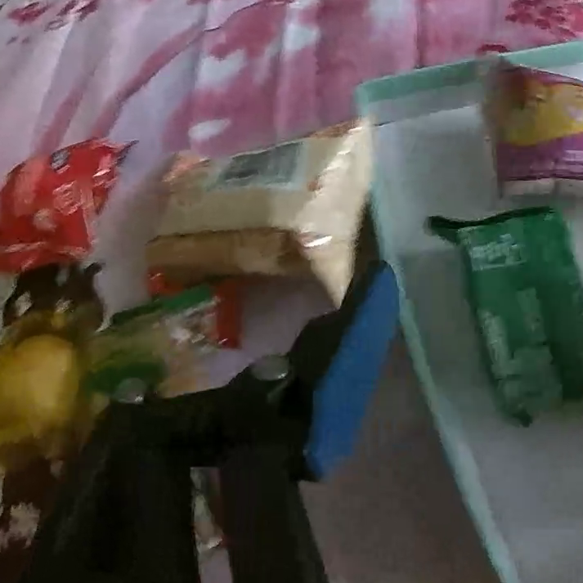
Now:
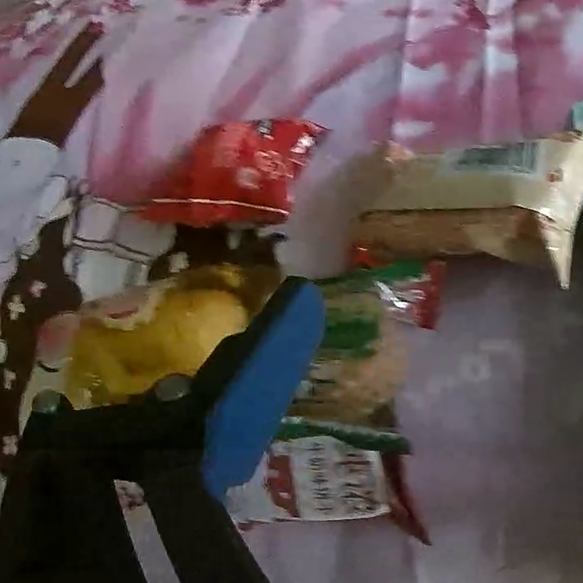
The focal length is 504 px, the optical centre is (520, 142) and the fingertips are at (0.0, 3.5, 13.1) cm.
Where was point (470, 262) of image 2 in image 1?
[261, 278]
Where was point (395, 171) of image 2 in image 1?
[171, 192]
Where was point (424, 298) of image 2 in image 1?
[220, 321]
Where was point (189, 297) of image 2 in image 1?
[15, 350]
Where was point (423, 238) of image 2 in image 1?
[201, 263]
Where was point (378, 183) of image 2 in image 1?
[159, 206]
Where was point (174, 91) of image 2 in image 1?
[4, 124]
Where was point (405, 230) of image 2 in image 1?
[186, 255]
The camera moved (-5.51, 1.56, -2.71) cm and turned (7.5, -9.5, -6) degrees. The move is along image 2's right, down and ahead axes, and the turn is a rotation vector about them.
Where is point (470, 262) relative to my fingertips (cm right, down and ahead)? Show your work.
In image 1: (261, 278)
Lens distortion: too large to triangulate
Depth by eye ≈ 21.1 cm
Right of the camera = (x − centre x) × depth / focal length = (470 − 520) × 21.1 / 504 = -2.1 cm
Down from the camera = (y − centre y) × depth / focal length = (262 − 142) × 21.1 / 504 = 5.0 cm
From the fingertips = (right, down, depth) − fingertips = (-2.1, 5.0, 21.1) − (0.0, 3.5, 13.1) = (-2.1, 1.5, 8.0) cm
If I closed now, would that point be between the fingertips? no
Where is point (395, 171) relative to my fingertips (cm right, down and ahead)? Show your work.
In image 1: (171, 192)
Lens distortion: too large to triangulate
Depth by eye ≈ 19.8 cm
Right of the camera = (x − centre x) × depth / focal length = (395 − 520) × 19.8 / 504 = -4.9 cm
Down from the camera = (y − centre y) × depth / focal length = (171 − 142) × 19.8 / 504 = 1.1 cm
From the fingertips = (right, down, depth) − fingertips = (-4.9, 1.1, 19.8) − (0.0, 3.5, 13.1) = (-4.9, -2.4, 6.7) cm
If I closed now, would that point be between the fingertips? no
